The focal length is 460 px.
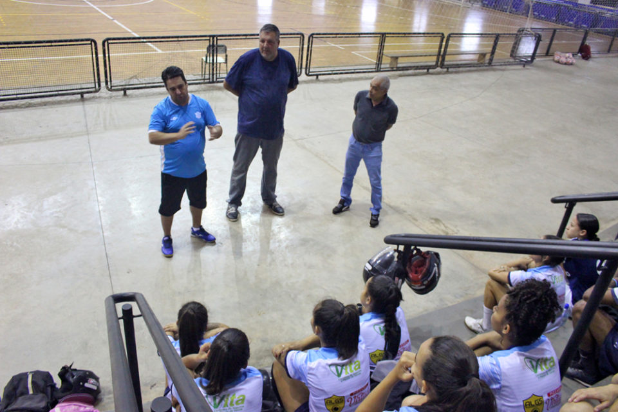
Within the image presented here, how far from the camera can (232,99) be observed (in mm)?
9086

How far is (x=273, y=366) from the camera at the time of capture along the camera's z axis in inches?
119

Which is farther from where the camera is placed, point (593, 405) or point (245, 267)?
point (245, 267)

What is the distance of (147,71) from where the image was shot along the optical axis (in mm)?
11109

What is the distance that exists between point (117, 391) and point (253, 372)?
4.25 feet

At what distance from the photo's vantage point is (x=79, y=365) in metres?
3.40

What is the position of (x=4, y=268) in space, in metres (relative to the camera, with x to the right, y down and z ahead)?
(-2.82, 0.58, 4.25)

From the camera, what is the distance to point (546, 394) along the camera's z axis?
97.5 inches

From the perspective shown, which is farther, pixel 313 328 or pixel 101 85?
pixel 101 85

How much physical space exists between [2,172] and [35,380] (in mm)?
3875

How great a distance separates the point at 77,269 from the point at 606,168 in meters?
8.16

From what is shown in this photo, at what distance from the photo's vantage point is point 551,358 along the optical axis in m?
2.53

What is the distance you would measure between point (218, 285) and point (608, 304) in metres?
3.21

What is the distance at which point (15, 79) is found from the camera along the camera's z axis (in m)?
9.70

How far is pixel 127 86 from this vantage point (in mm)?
8961

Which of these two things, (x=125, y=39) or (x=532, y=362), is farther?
(x=125, y=39)

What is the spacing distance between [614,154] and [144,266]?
8.44m

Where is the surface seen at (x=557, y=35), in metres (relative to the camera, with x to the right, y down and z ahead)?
(12.56, -8.60, 23.12)

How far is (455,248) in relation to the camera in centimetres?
293

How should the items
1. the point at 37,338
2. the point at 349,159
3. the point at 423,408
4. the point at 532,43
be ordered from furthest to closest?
the point at 532,43, the point at 349,159, the point at 37,338, the point at 423,408

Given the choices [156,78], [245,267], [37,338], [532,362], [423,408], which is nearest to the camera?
[423,408]

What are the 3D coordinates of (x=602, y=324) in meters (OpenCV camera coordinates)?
(2.04, 0.83, 3.19)

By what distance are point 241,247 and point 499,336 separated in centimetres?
280
